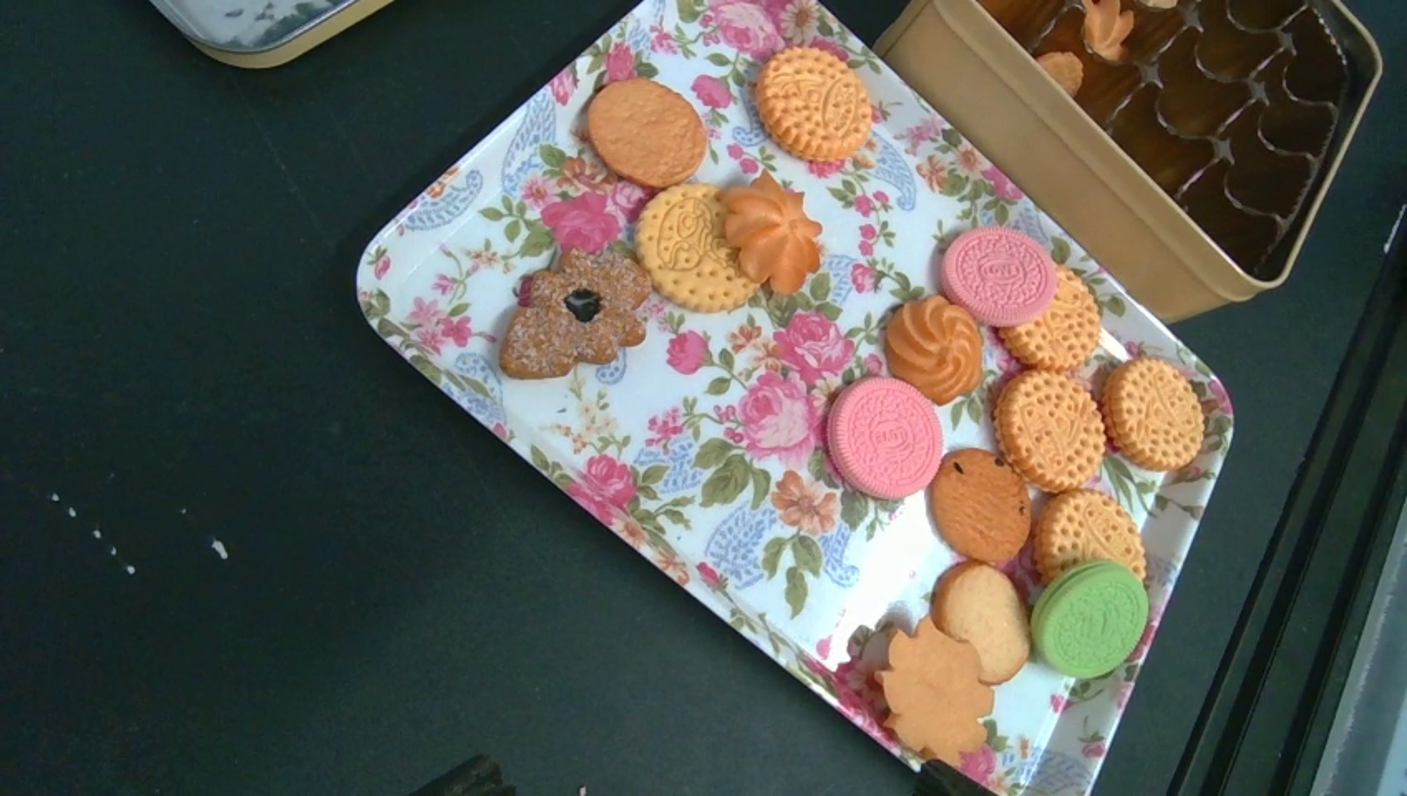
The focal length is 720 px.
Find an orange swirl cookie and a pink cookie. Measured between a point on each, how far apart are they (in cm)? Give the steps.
Orange swirl cookie: at (929, 332), depth ≈ 26.6 cm
Pink cookie: at (881, 423), depth ≈ 26.0 cm
Gap across the image ≈ 3.9 cm
Depth gap = 26.6 − 26.0 = 0.6 cm
Total distance = √(gap across the image² + depth gap²) = √(3.9² + 0.6²) = 3.9 cm
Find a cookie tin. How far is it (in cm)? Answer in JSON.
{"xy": [251, 33], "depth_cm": 22.7}
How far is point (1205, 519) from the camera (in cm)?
31.0
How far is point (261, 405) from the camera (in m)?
0.207
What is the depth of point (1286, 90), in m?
0.326
